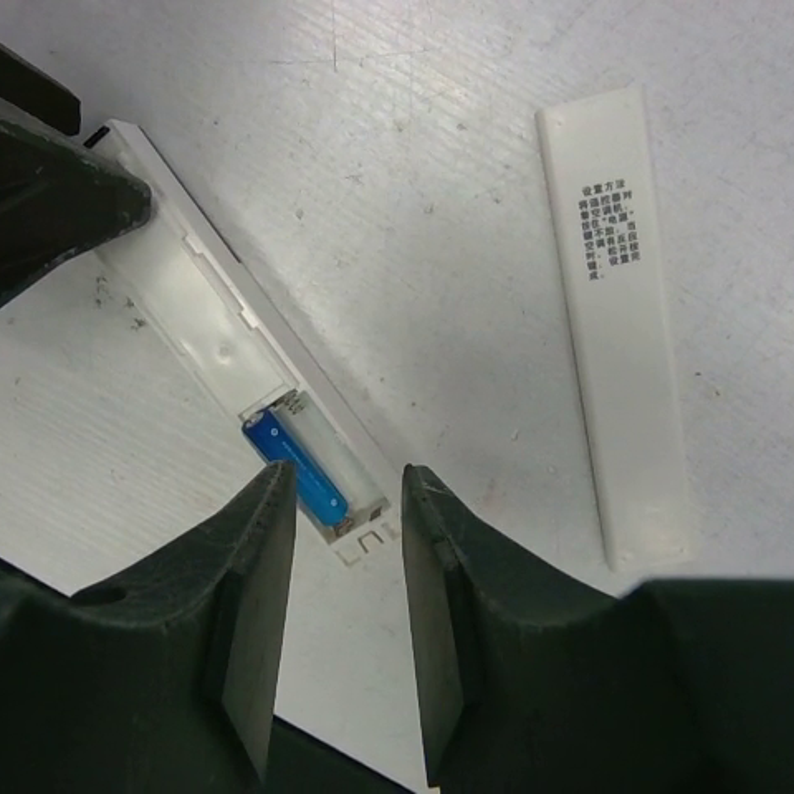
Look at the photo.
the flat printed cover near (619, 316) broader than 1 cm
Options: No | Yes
Yes
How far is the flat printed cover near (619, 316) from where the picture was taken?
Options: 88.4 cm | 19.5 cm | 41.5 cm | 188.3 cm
19.5 cm
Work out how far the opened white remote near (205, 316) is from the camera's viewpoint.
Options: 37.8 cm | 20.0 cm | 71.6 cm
20.0 cm
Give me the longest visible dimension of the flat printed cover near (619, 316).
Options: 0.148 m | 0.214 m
0.148 m
